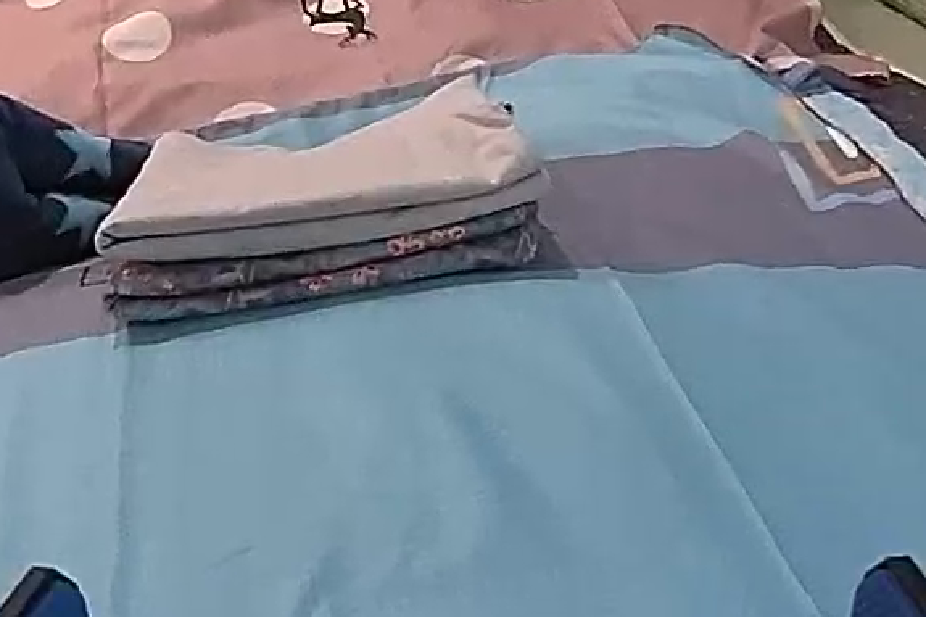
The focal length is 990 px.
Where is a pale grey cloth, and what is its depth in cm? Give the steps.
Pixel: (451, 155)
Edge pixels: (107, 218), (525, 141)
Span in the image = √((525 - 107)² + (218 - 141)²) = 425 px
Actual span ≈ 22.4 cm
Depth = focal length · actual span / span in the image = 990 · 22.4 / 425 = 52.2 cm
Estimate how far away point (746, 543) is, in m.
0.34
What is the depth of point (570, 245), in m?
0.53
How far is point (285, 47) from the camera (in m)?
0.93
